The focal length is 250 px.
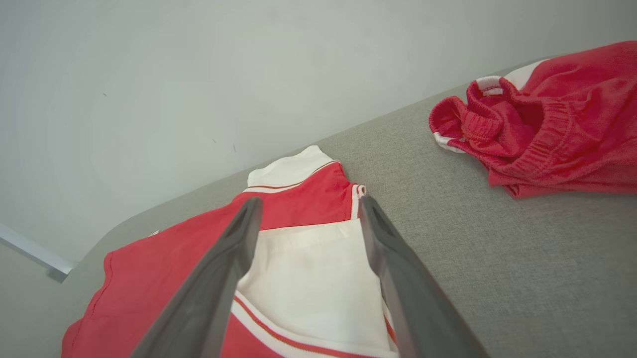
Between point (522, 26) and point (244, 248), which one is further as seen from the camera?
point (522, 26)

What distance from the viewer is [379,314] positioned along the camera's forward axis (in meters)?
0.16

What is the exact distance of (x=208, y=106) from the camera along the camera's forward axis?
0.51 meters

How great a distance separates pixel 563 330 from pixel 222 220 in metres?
0.33

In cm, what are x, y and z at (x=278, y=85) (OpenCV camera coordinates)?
(-7.6, -22.2, 47.1)

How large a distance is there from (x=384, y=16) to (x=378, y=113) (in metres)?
0.16

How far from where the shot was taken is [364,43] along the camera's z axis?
412mm

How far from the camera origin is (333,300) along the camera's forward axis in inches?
6.95

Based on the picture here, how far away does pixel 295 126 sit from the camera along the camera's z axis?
521 millimetres

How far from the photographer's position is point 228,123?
0.53m

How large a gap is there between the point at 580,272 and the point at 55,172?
104.9 centimetres

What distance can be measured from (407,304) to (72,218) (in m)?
1.11

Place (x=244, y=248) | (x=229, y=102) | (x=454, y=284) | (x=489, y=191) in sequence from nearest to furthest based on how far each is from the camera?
(x=244, y=248), (x=454, y=284), (x=489, y=191), (x=229, y=102)

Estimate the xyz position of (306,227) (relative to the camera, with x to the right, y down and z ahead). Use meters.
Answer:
(-0.011, 0.026, 0.235)

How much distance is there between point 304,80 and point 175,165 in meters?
0.39

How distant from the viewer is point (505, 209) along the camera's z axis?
173 mm

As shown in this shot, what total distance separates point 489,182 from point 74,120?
815 mm

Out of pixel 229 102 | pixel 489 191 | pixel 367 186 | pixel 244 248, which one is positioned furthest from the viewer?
pixel 229 102

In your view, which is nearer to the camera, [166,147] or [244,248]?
[244,248]

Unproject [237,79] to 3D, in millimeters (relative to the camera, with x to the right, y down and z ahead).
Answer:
(-157, -235, 472)

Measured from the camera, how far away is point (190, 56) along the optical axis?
0.45m

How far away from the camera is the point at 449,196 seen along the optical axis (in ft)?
0.67

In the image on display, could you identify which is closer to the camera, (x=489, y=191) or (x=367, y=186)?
(x=489, y=191)
